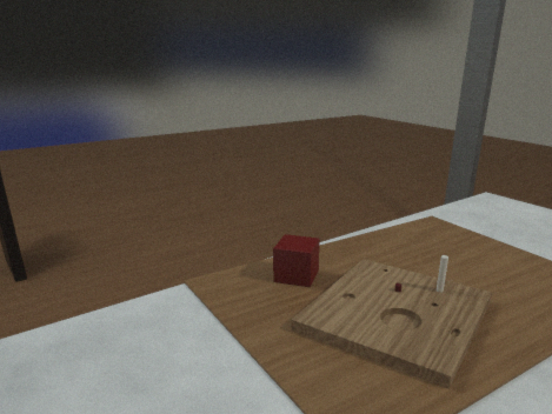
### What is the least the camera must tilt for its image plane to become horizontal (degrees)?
71 degrees.

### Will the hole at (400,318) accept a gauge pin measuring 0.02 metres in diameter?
Yes.

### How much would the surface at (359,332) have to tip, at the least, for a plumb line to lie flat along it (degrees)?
90 degrees.

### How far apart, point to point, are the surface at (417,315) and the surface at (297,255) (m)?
0.13 metres.

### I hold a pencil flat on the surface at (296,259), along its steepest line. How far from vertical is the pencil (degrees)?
0 degrees.

